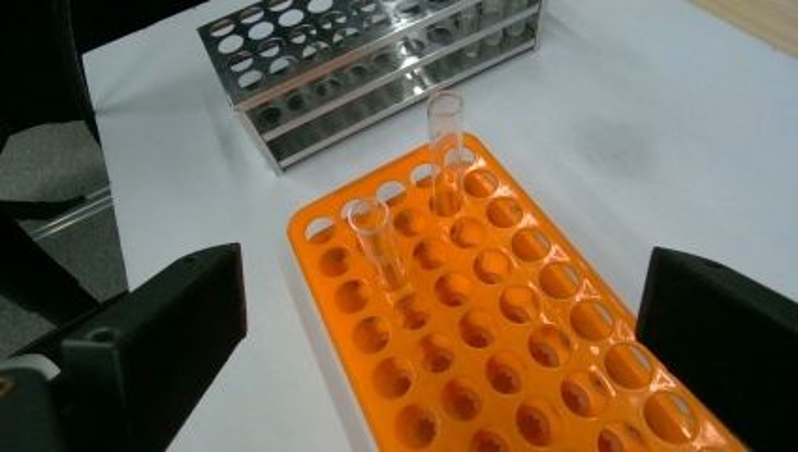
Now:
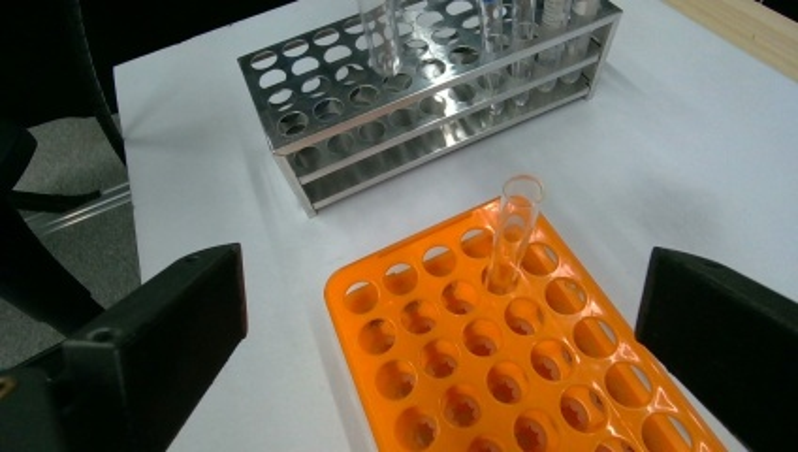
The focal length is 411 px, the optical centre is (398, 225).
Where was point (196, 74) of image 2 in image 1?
[164, 56]
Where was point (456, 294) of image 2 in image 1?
[411, 226]
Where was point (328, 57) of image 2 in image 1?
[282, 21]
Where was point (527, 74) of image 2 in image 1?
[474, 26]
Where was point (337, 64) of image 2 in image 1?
[291, 27]
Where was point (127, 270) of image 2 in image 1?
[117, 270]
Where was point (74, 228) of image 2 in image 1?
[61, 234]
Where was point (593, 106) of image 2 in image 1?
[541, 57]
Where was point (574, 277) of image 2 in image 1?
[512, 196]
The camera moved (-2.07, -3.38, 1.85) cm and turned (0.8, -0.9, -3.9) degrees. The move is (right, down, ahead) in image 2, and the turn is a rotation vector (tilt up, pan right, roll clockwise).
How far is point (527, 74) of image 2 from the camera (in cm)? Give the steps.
In image 1: (474, 26)
Lens distortion: small
Corrected for the turn = (474, 26) rotated by (-0.8, 0.9, 3.9) degrees = (493, 38)
Parallax in y = 38 − 74 = -36 px
Pixels from centre = 38 − 225 = -187 px
Depth = (focal length × move down − pixels from centre × move ahead) ÷ parallax = (411 × (-3.38) − (-187) × 1.85) ÷ (-36) = (-1389.18 − (-345.95)) ÷ (-36) = -1043.23 ÷ (-36) = 29.0 cm
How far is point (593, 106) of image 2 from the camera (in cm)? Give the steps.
In image 1: (541, 57)
Lens distortion: small
Corrected for the turn = (541, 57) rotated by (-0.8, 0.9, 3.9) degrees = (558, 73)
Parallax in x = 558 − 593 = -35 px
Pixels from centre = 558 − 398 = 160 px
Depth = (focal length × move right − pixels from centre × move ahead) ÷ parallax = (411 × (-2.07) − 160 × 1.85) ÷ (-35) = (-850.77 − 296) ÷ (-35) = -1146.77 ÷ (-35) = 32.8 cm
